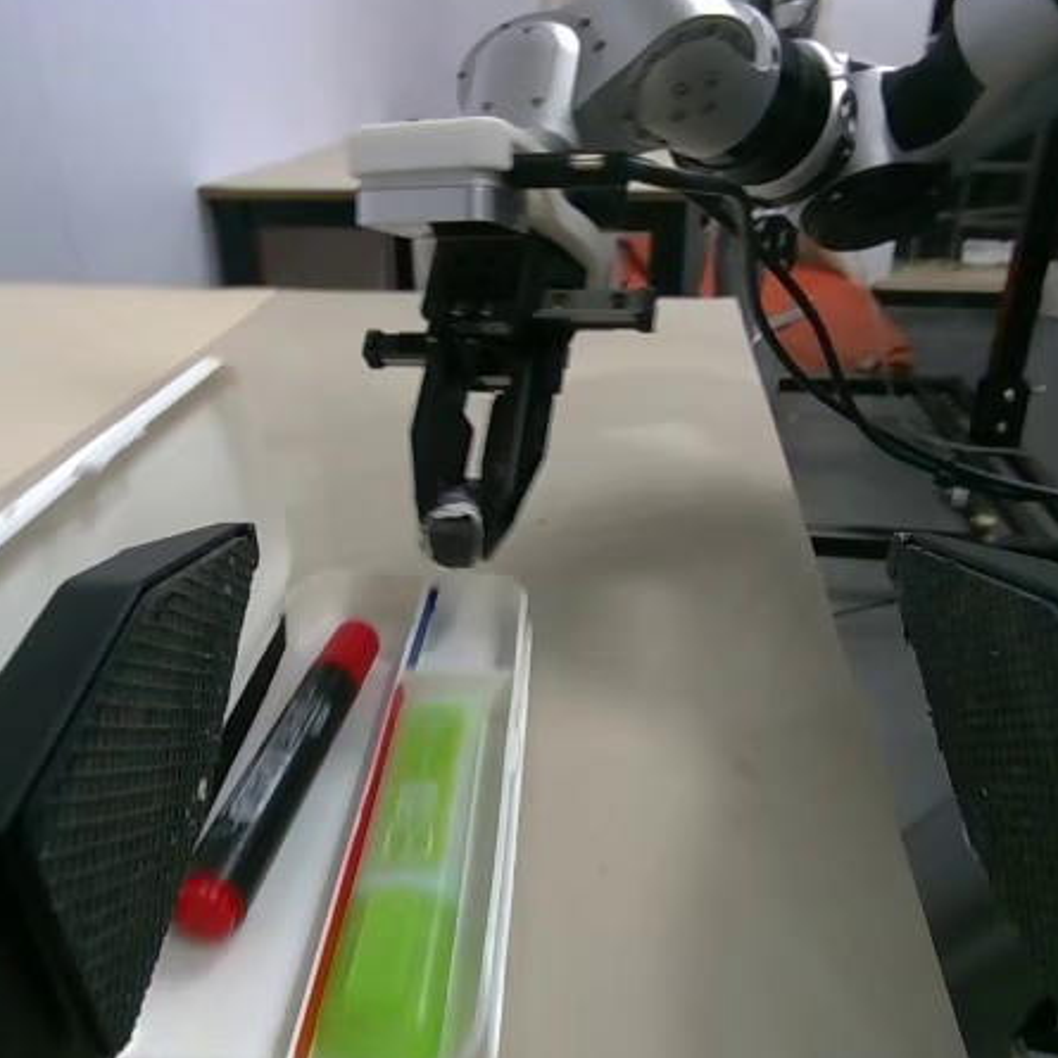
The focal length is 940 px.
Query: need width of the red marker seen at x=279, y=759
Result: ~1.8 cm
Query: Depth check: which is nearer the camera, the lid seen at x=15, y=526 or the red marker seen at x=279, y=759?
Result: the lid
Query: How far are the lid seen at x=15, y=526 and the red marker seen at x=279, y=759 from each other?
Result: ~11.1 cm
